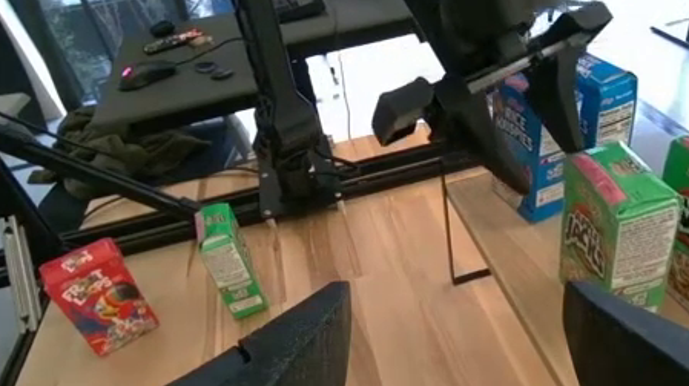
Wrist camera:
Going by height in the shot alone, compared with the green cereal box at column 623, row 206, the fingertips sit lower.
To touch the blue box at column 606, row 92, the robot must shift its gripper 14.4 cm right, 0.7 cm up and 31.6 cm forward.
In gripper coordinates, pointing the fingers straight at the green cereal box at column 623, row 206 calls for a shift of 10.7 cm right and 3.9 cm down.
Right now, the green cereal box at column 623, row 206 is 20.5 cm from the gripper tips.
